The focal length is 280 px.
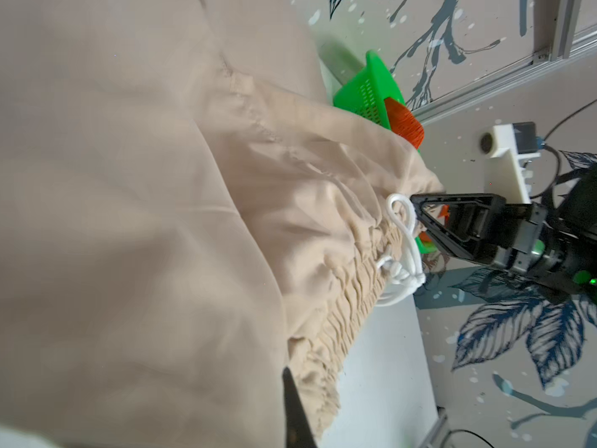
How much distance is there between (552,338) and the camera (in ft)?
2.175

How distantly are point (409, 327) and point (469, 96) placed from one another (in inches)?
23.44

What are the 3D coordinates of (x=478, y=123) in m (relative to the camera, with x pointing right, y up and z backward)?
(0.474, 0.252, -0.809)

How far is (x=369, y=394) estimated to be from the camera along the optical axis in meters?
0.435

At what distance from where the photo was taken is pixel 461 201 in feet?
1.024

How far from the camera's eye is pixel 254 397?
0.081 m

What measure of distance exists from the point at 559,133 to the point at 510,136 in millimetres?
564

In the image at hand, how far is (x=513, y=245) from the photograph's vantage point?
28.7 cm

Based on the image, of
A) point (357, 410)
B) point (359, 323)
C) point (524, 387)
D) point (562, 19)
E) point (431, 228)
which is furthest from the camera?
point (524, 387)

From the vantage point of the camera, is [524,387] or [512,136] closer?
[512,136]

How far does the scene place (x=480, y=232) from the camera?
0.307 m

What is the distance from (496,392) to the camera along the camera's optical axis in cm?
70.1

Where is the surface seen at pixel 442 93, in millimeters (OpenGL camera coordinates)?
(396, 342, -835)

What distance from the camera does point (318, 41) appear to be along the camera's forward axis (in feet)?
2.028

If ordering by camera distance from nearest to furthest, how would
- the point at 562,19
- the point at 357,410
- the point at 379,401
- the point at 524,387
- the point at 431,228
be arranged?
the point at 431,228
the point at 357,410
the point at 379,401
the point at 562,19
the point at 524,387

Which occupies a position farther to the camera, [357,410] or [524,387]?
[524,387]

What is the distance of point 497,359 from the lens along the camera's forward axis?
27.86 inches

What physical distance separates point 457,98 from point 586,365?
63.1 centimetres

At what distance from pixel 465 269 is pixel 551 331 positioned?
186 millimetres

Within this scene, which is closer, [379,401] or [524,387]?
[379,401]

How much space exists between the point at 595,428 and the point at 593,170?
1.873 ft

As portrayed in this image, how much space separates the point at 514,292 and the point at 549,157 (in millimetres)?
300

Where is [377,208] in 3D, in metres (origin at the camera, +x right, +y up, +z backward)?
(0.067, 0.013, -0.257)
